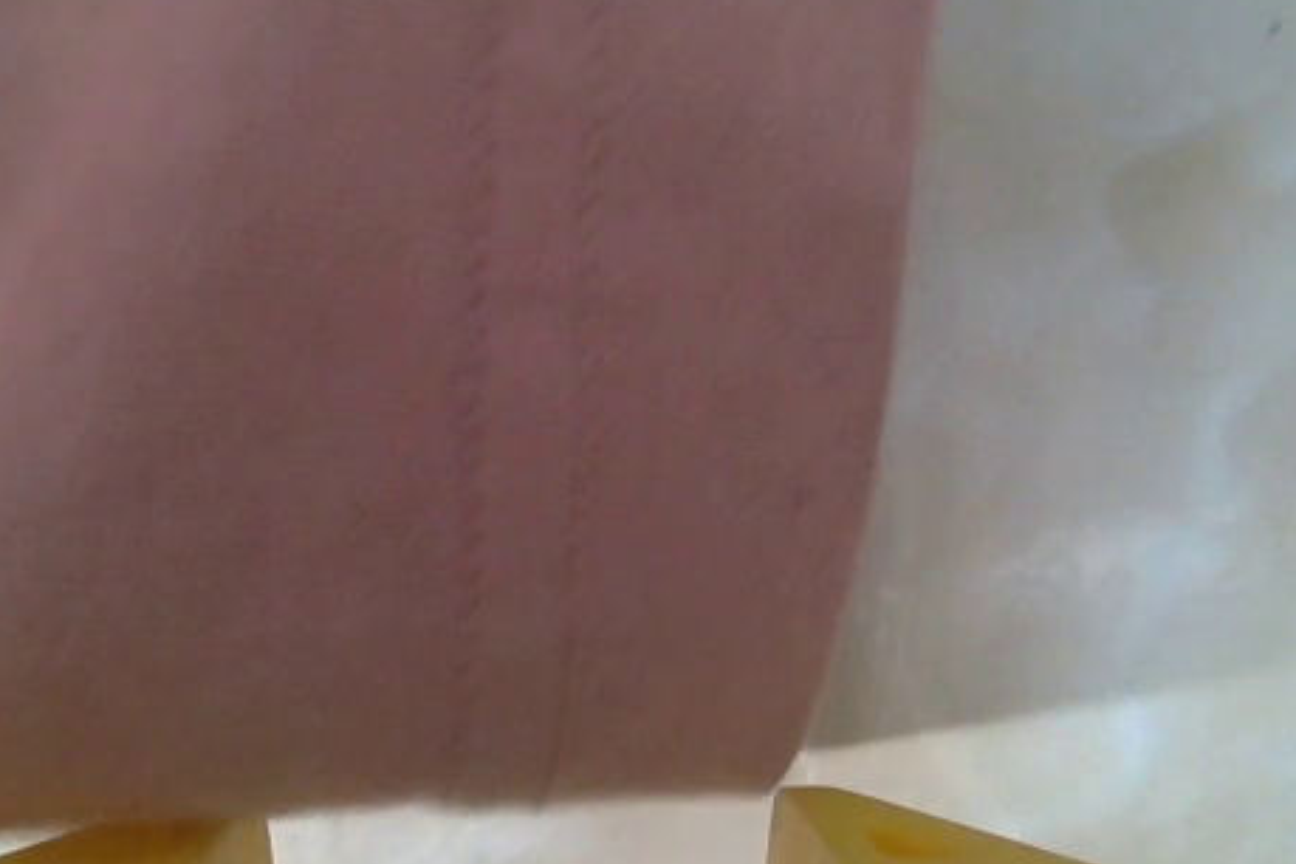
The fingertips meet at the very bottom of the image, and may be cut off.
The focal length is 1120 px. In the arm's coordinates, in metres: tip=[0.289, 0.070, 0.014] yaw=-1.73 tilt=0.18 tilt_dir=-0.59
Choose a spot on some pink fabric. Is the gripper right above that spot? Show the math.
Pink fabric: at (261, 221)
Going straight down, the gripper lands at: (521, 841)
Error right in the image ≈ -0.017 m
Error up in the image ≈ 0.052 m
Image right, in the arm's axes = (cos(yaw), sin(yaw)) = (cos(-1.73), sin(-1.73)) = (-0.159, -0.987)
Image up, in the arm's axes = (-sin(yaw), cos(yaw)) = (0.987, -0.159)
Move = error right × image right + error up × image up = -0.017 × (-0.159, -0.987) + 0.052 × (0.987, -0.159) = (0.054, 0.009) m
Target = tip + move = (0.289, 0.070) + (0.054, 0.009) = (0.343, 0.079) m
Length of the move = √(0.054² + 0.009²) = 0.055 m
Lined up (within 0.02 m)? 0.055 ≥ 0.02, so no
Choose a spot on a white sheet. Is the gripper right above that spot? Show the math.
White sheet: at (1130, 653)
Going straight down, the gripper lands at: (521, 841)
Error right in the image ≈ 0.059 m
Error up in the image ≈ 0.009 m
Image right, in the arm's axes = (cos(yaw), sin(yaw)) = (cos(-1.73), sin(-1.73)) = (-0.159, -0.987)
Image up, in the arm's axes = (-sin(yaw), cos(yaw)) = (0.987, -0.159)
Move = error right × image right + error up × image up = 0.059 × (-0.159, -0.987) + 0.009 × (0.987, -0.159) = (0.000, -0.060) m
Target = tip + move = (0.289, 0.070) + (0.000, -0.060) = (0.289, 0.010) m
Length of the move = √(0.000² + (-0.060)²) = 0.060 m
Lined up (within 0.02 m)? 0.060 ≥ 0.02, so no
